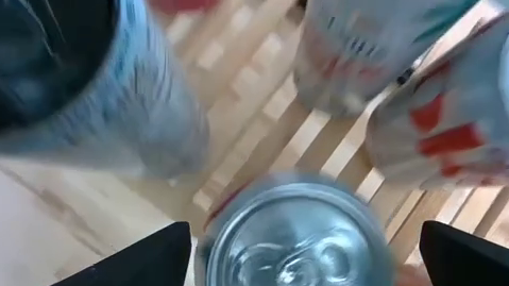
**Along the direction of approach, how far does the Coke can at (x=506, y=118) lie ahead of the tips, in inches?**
approx. 0.5 in

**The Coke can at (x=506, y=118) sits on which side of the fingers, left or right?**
right

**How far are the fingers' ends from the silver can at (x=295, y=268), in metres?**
approx. 0.017 m

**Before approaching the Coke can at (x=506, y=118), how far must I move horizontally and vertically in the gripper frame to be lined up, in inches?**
2.4 in right / 1.4 in up

